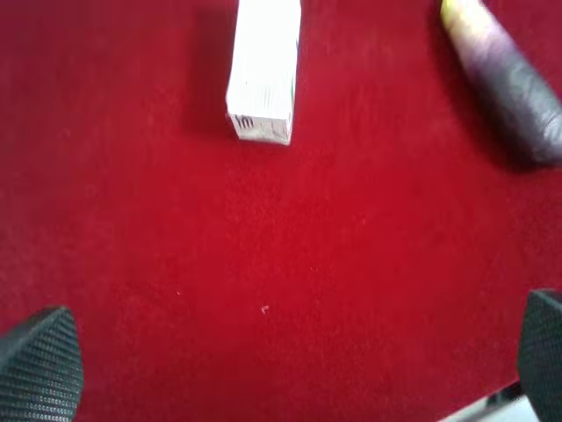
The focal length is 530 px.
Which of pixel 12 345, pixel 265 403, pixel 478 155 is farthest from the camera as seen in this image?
pixel 478 155

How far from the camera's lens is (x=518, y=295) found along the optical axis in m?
0.403

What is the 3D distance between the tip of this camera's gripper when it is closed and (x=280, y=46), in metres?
0.279

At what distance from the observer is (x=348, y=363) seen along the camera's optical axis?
393 millimetres

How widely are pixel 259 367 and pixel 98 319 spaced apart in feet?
0.403

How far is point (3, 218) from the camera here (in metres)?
0.407

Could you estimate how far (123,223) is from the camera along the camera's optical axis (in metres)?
0.407

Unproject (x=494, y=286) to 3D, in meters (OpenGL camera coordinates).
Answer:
(0.158, -0.055, -0.404)

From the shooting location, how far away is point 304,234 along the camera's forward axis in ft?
1.337

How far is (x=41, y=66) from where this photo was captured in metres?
0.425

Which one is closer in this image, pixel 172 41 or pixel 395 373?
pixel 395 373

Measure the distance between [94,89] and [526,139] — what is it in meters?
0.327

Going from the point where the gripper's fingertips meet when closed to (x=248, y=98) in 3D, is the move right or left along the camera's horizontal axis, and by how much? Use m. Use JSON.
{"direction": "left", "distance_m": 0.027}

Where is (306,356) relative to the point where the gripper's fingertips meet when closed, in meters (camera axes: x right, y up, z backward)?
(0.013, -0.077, -0.273)

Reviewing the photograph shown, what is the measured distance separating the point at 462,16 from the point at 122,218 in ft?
0.980

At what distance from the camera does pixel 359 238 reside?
408 millimetres

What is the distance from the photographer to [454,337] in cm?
39.8

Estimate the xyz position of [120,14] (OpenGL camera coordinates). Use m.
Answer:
(-0.130, 0.158, -0.432)

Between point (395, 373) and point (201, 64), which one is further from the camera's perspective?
point (201, 64)

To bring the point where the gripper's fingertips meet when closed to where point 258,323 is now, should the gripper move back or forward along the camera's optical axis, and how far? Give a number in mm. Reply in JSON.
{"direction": "forward", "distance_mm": 276}

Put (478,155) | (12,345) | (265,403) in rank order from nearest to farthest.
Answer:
(12,345), (265,403), (478,155)

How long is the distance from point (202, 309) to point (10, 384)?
308 mm

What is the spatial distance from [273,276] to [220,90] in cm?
15.2

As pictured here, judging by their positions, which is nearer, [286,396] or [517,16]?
[286,396]

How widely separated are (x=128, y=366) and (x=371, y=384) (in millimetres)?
176

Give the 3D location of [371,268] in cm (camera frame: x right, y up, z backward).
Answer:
(6.7, -4.2, -40.5)

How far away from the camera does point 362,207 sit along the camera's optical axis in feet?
1.350
